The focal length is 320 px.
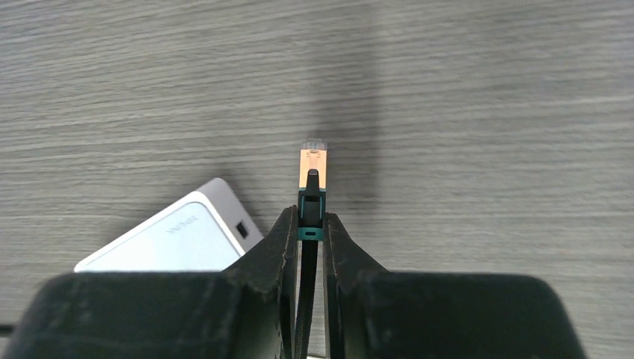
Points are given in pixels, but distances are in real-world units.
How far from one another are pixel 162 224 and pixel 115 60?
0.282ft

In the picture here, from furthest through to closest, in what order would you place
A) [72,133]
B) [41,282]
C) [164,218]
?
[41,282], [72,133], [164,218]

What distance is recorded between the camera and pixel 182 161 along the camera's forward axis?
0.17 meters

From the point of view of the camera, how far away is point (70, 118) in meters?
0.18

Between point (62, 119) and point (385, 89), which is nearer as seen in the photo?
point (385, 89)

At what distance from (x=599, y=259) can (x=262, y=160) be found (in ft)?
0.55

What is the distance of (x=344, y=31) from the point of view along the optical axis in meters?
0.14

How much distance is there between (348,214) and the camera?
164 mm

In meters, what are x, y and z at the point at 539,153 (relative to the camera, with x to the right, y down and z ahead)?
(0.096, -0.012, 0.140)

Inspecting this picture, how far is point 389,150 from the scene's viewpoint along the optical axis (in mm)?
151

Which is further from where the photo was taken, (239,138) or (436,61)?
(239,138)

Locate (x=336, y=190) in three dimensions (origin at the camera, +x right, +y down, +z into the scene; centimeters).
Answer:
(0.9, 0.5, 16.1)

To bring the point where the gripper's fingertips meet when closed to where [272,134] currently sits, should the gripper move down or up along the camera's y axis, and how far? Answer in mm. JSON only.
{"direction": "up", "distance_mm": 39}

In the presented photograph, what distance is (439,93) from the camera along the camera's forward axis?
0.459ft

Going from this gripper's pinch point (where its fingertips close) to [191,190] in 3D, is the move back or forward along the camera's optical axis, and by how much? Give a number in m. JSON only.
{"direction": "forward", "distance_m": 0.026}

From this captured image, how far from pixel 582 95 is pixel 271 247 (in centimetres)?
13.8

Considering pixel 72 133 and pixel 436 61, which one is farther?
pixel 72 133

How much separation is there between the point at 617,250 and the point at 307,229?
144mm

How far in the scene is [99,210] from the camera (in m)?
0.19

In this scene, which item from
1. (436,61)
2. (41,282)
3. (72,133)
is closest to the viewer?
(436,61)

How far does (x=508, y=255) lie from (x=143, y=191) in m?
0.20

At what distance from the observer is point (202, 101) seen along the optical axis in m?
0.16

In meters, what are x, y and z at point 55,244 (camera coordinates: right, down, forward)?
(-0.169, 0.041, 0.206)

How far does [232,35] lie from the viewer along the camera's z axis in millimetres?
148

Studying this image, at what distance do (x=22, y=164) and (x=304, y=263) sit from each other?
8.05 inches

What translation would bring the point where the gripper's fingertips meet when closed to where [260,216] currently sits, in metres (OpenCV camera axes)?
(-0.028, 0.002, 0.024)

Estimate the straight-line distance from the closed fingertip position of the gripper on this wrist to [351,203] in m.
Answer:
0.02
